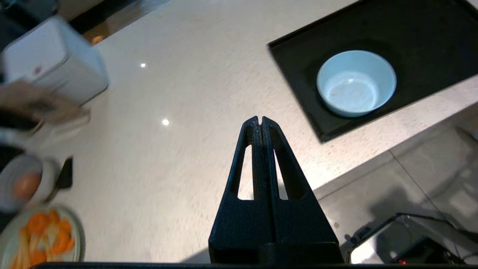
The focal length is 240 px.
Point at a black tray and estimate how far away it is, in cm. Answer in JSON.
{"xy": [419, 32], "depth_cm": 46.9}
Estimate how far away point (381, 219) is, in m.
1.07
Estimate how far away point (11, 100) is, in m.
0.48
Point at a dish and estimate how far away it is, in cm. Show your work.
Location: (356, 76)
Endpoints: (340, 53), (372, 110)
Apparent span = √((372 - 340)² + (110 - 53)²) = 65 px
Real span ≈ 11.8 cm
Depth = focal length × real span / apparent span = 240 × 11.8 / 65 = 43.6 cm
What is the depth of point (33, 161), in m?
0.50
